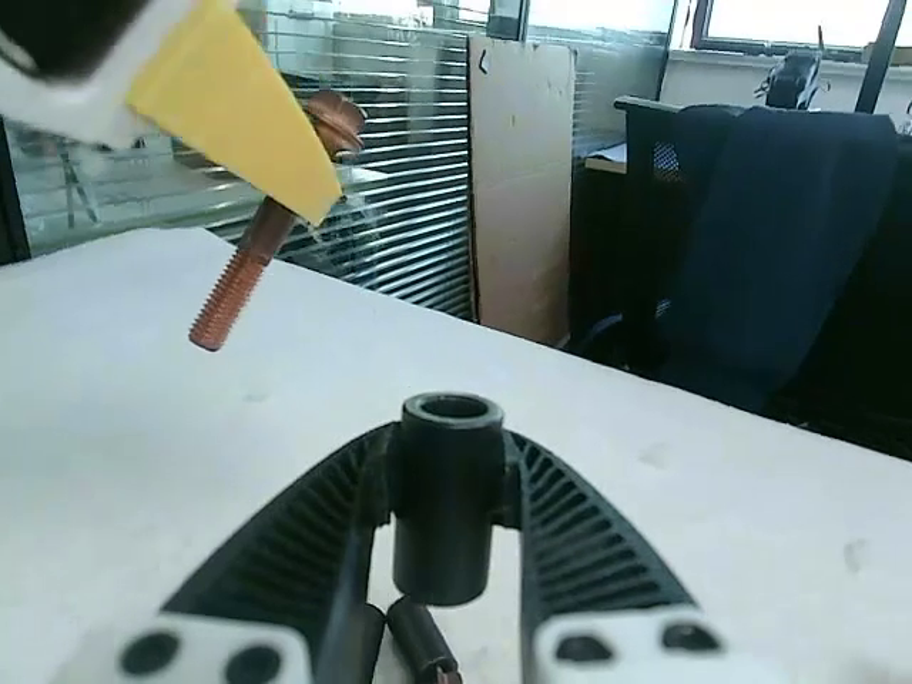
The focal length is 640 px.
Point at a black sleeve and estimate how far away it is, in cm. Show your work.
Position in the image: (451, 490)
Edge pixels: (420, 602), (463, 394)
Size in pixels = √((463 - 420)² + (602 - 394)²) = 212 px
Actual size ≈ 4.2 cm
Depth = focal length · actual size / size in pixels = 640 · 4.2 / 212 = 12.7 cm
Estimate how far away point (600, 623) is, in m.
0.077
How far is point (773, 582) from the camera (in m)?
0.302
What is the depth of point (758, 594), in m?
0.294
